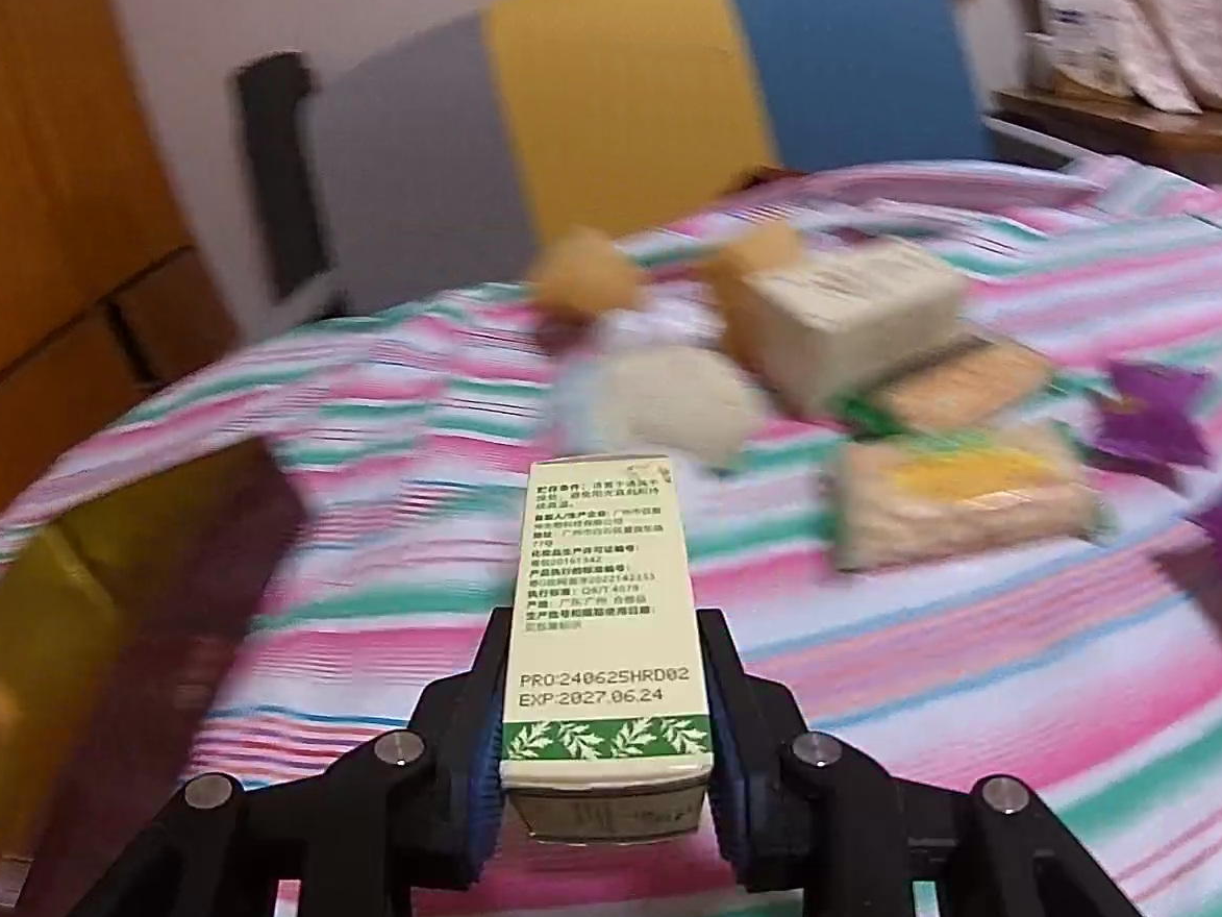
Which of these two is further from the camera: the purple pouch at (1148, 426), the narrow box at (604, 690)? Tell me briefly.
Farther: the purple pouch

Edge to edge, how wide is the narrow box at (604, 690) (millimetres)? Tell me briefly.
Probably around 30 millimeters.

